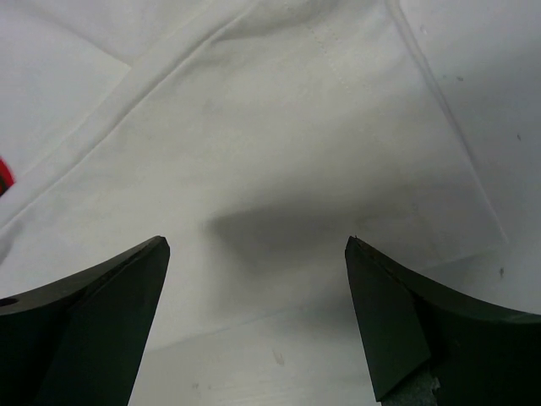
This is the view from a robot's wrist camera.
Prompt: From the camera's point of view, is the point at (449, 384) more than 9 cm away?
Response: No

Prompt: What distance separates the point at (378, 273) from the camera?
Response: ~10.7 cm

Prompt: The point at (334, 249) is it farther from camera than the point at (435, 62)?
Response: Yes

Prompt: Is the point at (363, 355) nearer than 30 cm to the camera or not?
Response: Yes

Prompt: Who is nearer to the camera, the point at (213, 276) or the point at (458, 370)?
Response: The point at (458, 370)

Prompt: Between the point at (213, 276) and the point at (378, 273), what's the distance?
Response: ~10.7 cm

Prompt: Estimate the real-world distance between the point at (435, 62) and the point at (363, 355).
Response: ~15.0 cm

